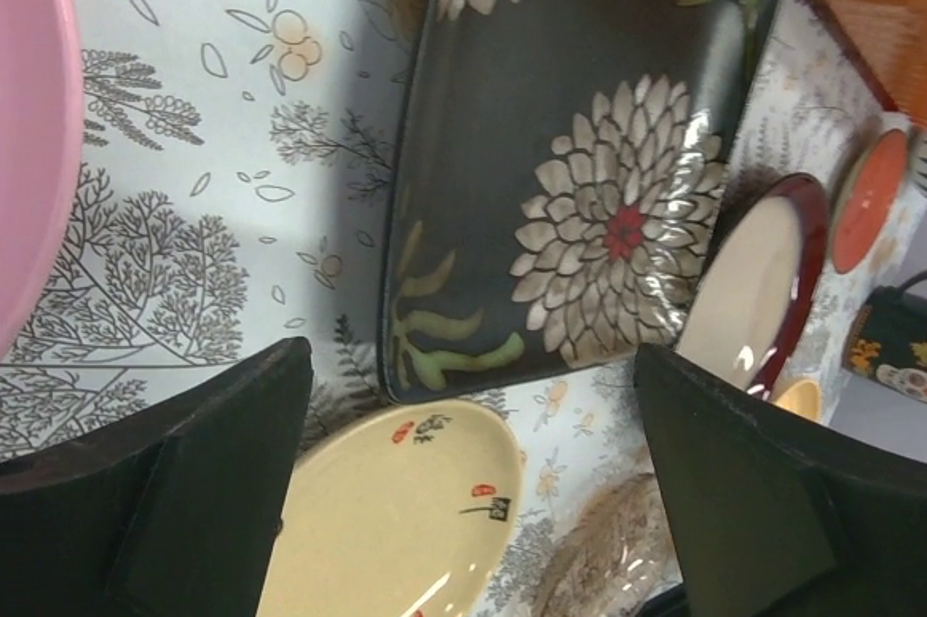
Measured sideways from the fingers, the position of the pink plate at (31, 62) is 0.083 m left.
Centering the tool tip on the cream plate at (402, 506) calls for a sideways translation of 0.030 m left.
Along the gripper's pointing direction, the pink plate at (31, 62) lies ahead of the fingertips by 0.024 m.
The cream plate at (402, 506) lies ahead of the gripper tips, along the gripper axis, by 0.012 m.
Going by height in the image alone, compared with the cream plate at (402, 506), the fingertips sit higher.
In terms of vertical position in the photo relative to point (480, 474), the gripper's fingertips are further up.
